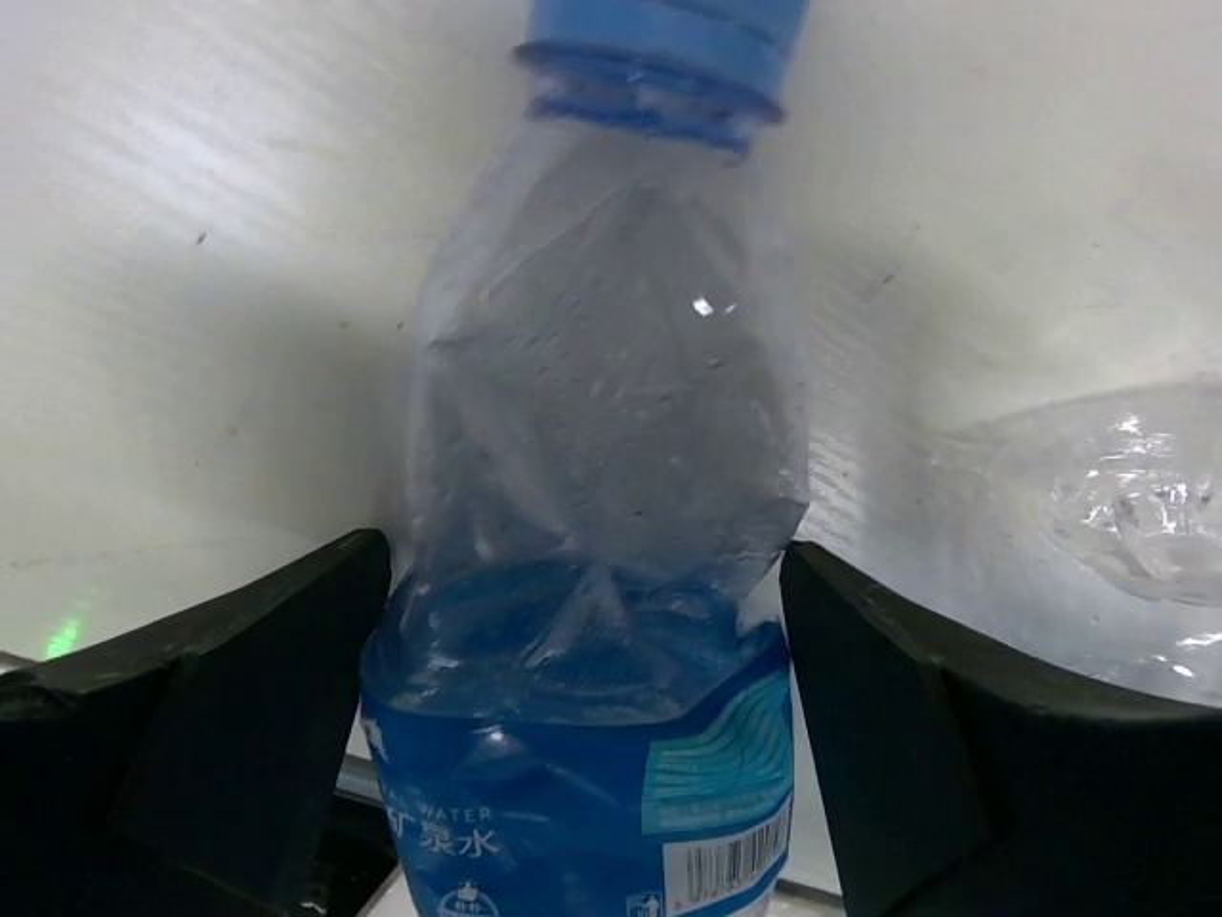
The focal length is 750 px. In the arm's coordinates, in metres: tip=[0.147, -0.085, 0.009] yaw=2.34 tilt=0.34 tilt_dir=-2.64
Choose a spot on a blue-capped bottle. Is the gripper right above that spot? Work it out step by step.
Blue-capped bottle: pixel (579, 721)
Spot straight below the gripper: (580, 549)
Offset right in the picture ≈ -0.002 m
Offset up in the picture ≈ -0.009 m
Picture right, in the arm's axes = (cos(yaw), sin(yaw)) = (cos(2.34), sin(2.34)) = (-0.696, 0.718)
Picture up, in the arm's axes = (-sin(yaw), cos(yaw)) = (-0.718, -0.696)
Move = offset right · picture right + offset up · picture up = -0.002 · (-0.696, 0.718) + (-0.009) · (-0.718, -0.696) = (0.008, 0.005) m
Goal = tip + move = (0.147, -0.085) + (0.008, 0.005) = (0.155, -0.080) m
Length of the move = √(0.008² + 0.005²) = 0.009 m
Lined up (within 0.02 m)? 0.009 < 0.02, so yes
